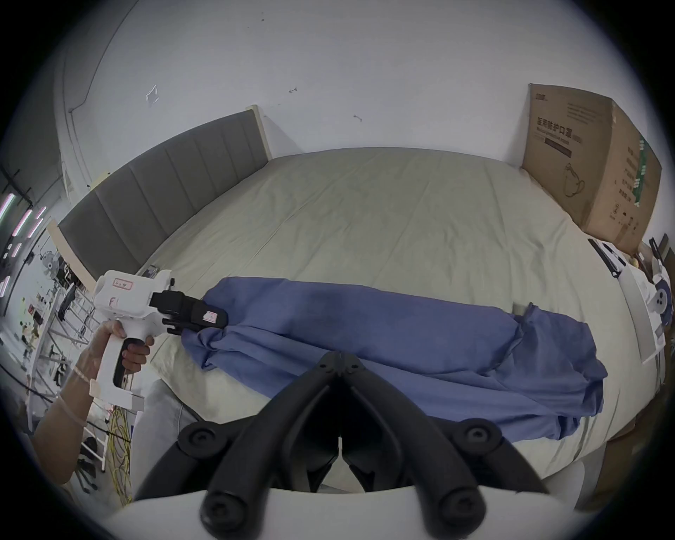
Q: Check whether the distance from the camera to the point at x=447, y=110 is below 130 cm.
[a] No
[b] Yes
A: [b]
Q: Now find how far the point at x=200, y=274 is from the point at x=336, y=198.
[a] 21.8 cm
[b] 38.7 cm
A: [b]
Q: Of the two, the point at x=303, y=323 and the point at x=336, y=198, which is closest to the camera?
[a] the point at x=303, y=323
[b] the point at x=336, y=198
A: [a]
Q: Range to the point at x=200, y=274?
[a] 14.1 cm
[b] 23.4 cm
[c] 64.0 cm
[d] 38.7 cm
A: [d]
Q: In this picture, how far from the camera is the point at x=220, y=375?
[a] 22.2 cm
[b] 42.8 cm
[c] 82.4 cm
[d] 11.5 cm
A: [a]
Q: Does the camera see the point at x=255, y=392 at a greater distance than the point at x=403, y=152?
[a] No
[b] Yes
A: [a]
